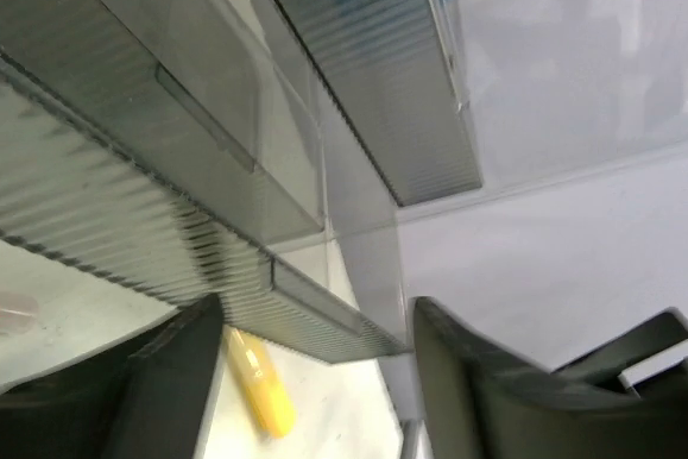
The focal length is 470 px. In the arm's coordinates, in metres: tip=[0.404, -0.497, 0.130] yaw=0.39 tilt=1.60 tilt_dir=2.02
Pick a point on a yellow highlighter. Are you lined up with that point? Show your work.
Yellow highlighter: pixel (267, 397)
Spot straight below the gripper: (306, 307)
Gap right in the image ≈ 0.114 m, after correcting for the viewing angle (in raw pixels, the point is left of the landing spot)
Gap up in the image ≈ 0.036 m, after correcting for the viewing angle (in raw pixels, the point is below the landing spot)
Image right, in the arm's axes = (cos(yaw), sin(yaw)) = (cos(0.39), sin(0.39)) = (0.925, 0.380)
Image up, in the arm's axes = (-sin(yaw), cos(yaw)) = (-0.380, 0.925)
Move = gap right * image right + gap up * image up = 0.114 * (0.925, 0.380) + 0.036 * (-0.380, 0.925) = (0.092, 0.077) m
Goal = tip + move = (0.404, -0.497) + (0.092, 0.077) = (0.496, -0.420) m
Distance to move = sqrt(0.092^2 + 0.077^2) = 0.120 m
Lined up (within 0.02 m)? 0.120 >= 0.02, so no
